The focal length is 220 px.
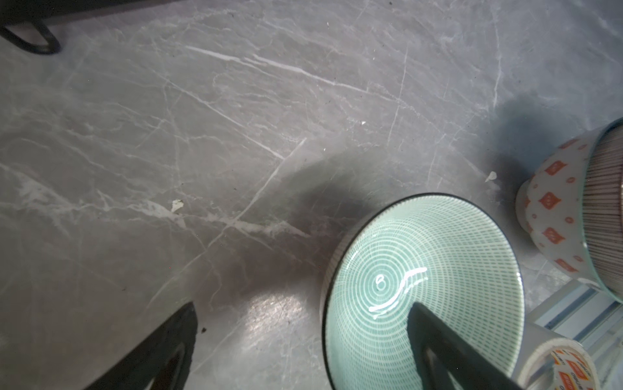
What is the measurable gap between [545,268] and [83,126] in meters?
0.37

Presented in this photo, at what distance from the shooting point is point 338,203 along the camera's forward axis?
6.20 inches

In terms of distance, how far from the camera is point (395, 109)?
6.67 inches

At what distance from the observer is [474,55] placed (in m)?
0.19

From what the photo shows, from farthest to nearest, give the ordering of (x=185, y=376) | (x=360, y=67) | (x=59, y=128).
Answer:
(x=360, y=67)
(x=59, y=128)
(x=185, y=376)

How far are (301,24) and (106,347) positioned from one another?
0.22 m

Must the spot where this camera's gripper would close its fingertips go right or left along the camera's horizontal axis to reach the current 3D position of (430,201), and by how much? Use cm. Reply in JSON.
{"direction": "right", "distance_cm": 6.6}

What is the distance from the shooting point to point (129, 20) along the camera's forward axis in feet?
0.42

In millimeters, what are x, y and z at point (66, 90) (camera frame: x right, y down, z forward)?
(-132, -52, 121)

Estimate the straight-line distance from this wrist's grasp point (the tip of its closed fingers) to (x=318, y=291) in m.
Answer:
0.06

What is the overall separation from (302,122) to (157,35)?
100 millimetres

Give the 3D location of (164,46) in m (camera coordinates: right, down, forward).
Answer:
(-0.085, -0.082, 0.133)

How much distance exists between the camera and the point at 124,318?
126 mm

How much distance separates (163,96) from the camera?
0.13 m

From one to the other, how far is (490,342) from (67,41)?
287 mm

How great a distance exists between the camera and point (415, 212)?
0.410 feet

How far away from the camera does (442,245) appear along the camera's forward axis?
14.1 centimetres

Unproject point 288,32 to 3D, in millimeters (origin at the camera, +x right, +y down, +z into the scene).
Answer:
(-10, -102, 151)

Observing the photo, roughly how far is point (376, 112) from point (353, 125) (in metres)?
0.02

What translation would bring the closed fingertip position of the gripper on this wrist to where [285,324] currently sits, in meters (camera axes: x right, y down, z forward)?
(-0.011, 0.033, 0.053)

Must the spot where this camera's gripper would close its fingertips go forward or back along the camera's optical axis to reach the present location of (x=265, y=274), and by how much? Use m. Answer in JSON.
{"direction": "forward", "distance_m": 0.051}

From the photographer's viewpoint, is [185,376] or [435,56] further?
[435,56]

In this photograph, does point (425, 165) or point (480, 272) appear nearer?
point (480, 272)

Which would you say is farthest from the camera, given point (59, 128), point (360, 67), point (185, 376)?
point (360, 67)

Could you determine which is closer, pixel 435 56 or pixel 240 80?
pixel 240 80

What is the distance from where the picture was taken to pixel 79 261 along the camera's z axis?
0.399 ft

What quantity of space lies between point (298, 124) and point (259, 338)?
0.14 meters
